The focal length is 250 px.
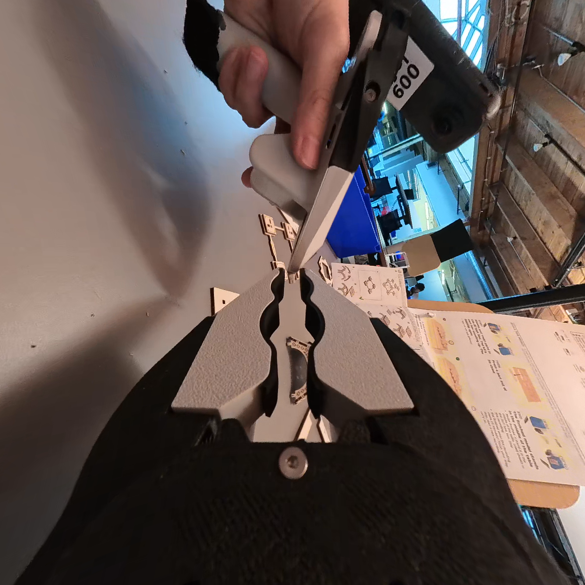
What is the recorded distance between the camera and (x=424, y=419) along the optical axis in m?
0.061

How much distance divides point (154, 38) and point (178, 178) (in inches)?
4.85

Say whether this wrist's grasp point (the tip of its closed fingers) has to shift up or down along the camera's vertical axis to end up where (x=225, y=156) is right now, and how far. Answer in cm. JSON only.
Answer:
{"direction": "up", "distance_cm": 12.7}

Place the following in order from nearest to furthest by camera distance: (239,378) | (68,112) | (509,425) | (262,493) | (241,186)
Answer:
(262,493), (239,378), (68,112), (241,186), (509,425)

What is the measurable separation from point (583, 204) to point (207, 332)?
572.3cm

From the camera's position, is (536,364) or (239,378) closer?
(239,378)

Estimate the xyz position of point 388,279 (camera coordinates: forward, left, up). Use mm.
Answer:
(529, -208, 28)

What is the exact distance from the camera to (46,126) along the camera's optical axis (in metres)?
0.119

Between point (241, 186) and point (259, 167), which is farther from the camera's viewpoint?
point (241, 186)

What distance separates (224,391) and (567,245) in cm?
606.1

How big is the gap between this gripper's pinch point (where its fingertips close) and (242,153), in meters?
0.215

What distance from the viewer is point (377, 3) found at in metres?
0.143

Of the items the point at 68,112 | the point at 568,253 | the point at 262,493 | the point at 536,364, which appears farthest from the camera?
the point at 568,253

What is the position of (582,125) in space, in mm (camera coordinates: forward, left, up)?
(3158, -3731, 2155)

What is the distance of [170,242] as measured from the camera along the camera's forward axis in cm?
16.8

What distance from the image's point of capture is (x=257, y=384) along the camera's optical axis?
69 mm

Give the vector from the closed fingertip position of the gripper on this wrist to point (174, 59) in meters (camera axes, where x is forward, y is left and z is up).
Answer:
(0.066, 0.105, 0.194)

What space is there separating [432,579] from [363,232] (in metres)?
0.532

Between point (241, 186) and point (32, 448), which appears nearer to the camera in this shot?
point (32, 448)

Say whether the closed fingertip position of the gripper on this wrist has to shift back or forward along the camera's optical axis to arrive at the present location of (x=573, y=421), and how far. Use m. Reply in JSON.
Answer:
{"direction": "forward", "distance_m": 0.247}

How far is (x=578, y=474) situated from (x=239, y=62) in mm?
631

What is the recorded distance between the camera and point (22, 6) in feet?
0.399

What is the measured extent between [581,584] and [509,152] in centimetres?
686.3

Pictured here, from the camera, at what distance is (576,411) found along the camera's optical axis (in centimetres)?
41.0

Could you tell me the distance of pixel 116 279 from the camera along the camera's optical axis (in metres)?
0.131

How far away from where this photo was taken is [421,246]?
2.006 metres

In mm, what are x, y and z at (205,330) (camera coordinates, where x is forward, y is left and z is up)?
(88, 31, -14)
